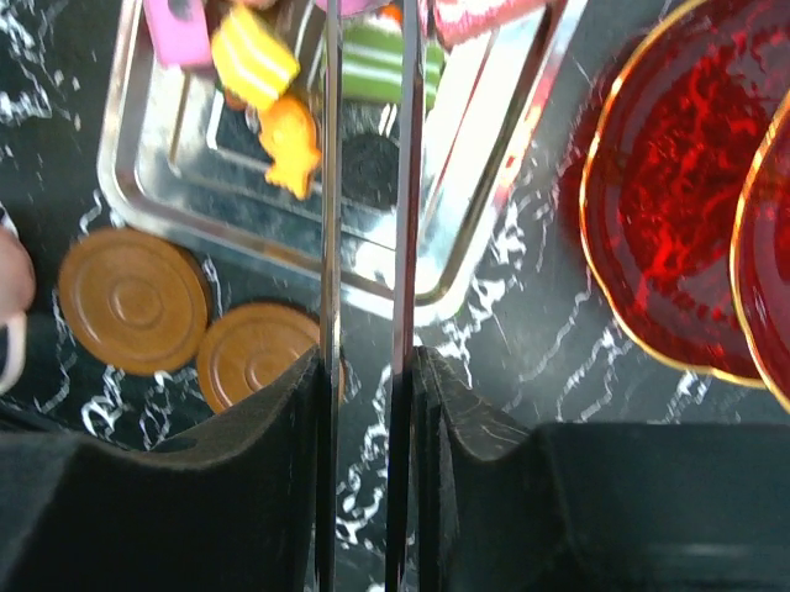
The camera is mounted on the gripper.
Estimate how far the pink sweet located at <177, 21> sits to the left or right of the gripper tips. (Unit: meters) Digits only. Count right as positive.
-0.108
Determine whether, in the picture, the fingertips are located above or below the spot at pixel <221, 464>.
above
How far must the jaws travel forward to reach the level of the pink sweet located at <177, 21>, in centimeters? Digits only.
20.4
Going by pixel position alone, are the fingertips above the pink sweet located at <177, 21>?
no
